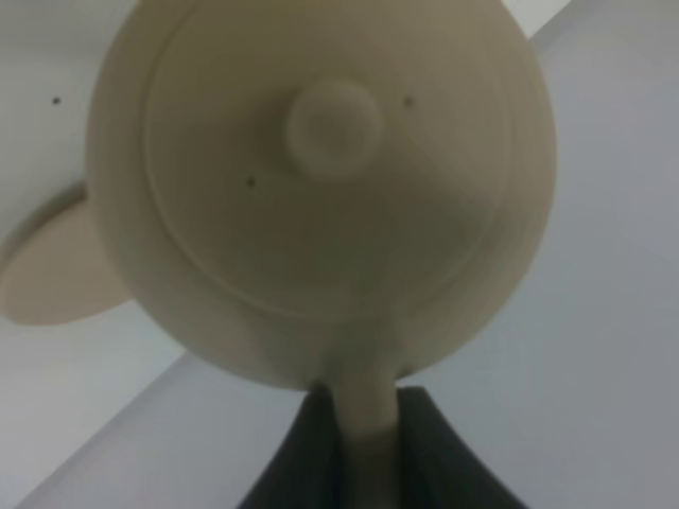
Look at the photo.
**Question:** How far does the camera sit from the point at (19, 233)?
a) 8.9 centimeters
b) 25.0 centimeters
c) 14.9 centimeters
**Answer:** b

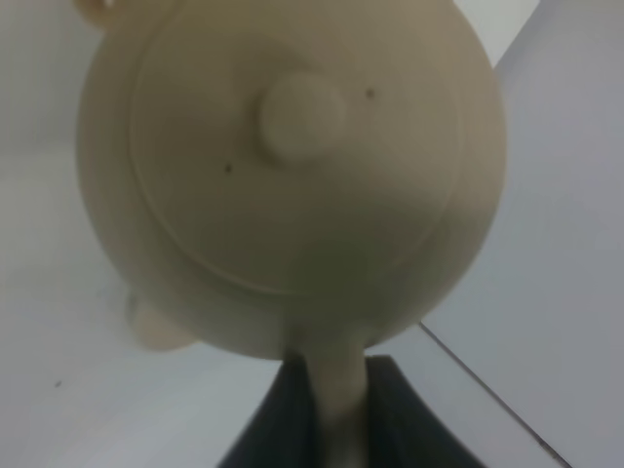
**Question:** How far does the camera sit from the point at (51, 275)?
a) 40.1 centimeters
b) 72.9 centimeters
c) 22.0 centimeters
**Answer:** c

